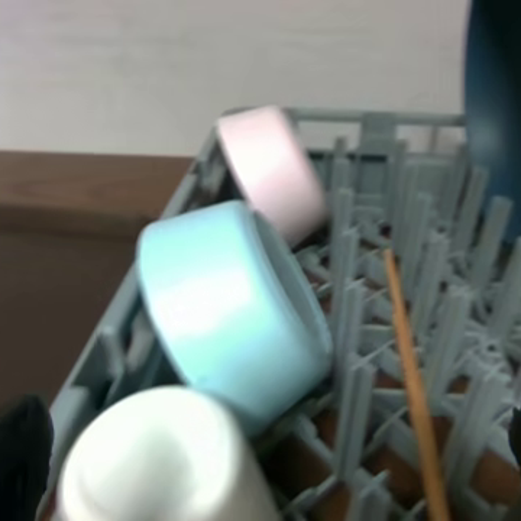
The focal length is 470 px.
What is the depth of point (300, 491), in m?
0.238
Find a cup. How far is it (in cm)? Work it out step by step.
Pixel: (157, 463)
Endpoints: (70, 452), (251, 452)
Apparent size = 251 - 70 = 181 px
True size ≈ 5.9 cm
Distance = focal length * true size / apparent size = 470 * 5.9 / 181 = 15.3 cm
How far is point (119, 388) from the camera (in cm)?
19.9
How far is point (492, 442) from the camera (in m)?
0.256
